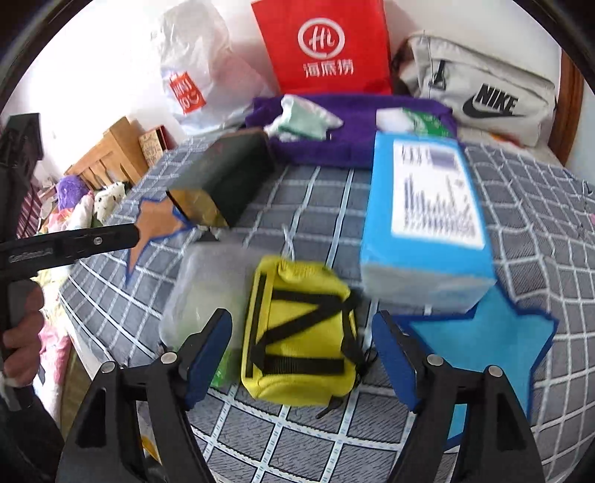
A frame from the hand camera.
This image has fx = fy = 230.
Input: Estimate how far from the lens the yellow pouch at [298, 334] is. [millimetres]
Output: 142 mm, roughly.
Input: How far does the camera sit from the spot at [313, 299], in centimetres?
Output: Close to 15 cm.
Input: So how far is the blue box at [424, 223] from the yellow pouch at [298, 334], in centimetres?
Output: About 11 cm.
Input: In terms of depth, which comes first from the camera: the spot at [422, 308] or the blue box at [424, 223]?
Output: It looks like the blue box at [424, 223] is nearer.
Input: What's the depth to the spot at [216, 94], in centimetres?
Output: The depth is 35 cm.
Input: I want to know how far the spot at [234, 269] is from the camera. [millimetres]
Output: 174 mm from the camera.
